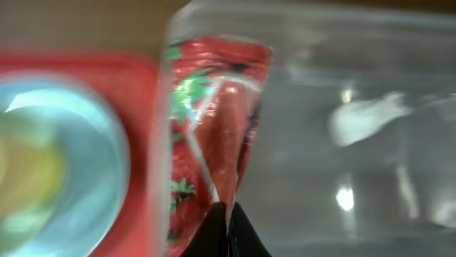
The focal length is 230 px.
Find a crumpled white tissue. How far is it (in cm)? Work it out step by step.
Pixel: (367, 113)
Opposite edges: (362, 100), (375, 133)
Apparent size = √((375 - 362)² + (133 - 100)²) = 35 px
True size ≈ 3.3 cm
Distance from the camera = focal length × true size / apparent size = 230 × 3.3 / 35 = 21.7 cm
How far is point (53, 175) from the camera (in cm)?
22.0
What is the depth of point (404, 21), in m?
0.285
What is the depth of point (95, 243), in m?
0.202
